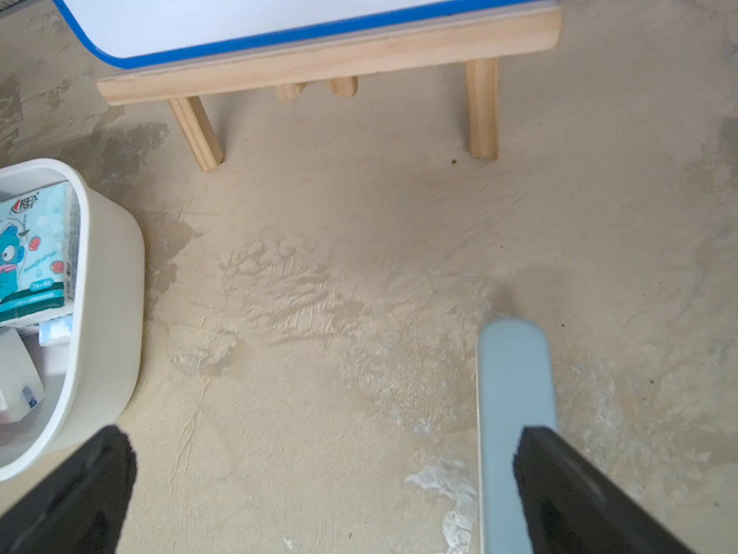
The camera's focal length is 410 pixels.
How far does the TCP still need to travel forward to reach the level of the tissue packet at (30, 284)? Reply in plain English.
5.3 inches more.

Left/right offset of the tissue packet at (30, 284) with respect to the end effector? Reply in plain English.
My estimate is 6.8 inches left.

Say whether the arm needs to shift left or right to align with the white storage box at (87, 371). Reply in plain English.
Easy: left.

How far ahead of your fingertips is the white storage box at (87, 371), counting only the way the gripper faces? Reply in plain English.
3.8 inches ahead.

